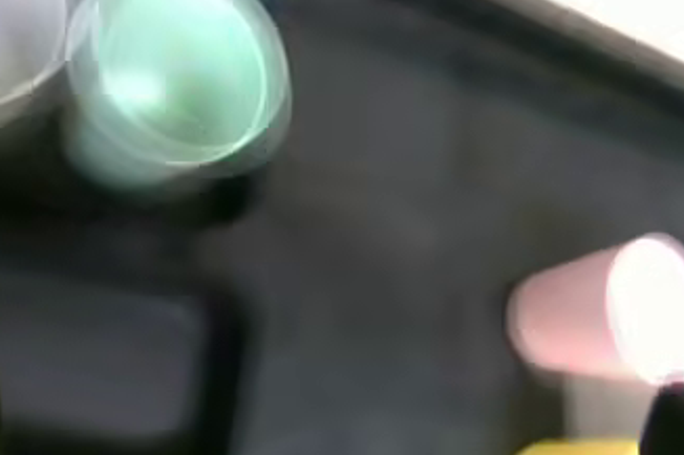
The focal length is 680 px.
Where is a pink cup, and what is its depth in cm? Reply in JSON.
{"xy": [609, 319], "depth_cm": 34.1}
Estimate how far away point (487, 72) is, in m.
0.45
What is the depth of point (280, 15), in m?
0.38
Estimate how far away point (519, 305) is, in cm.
41.0
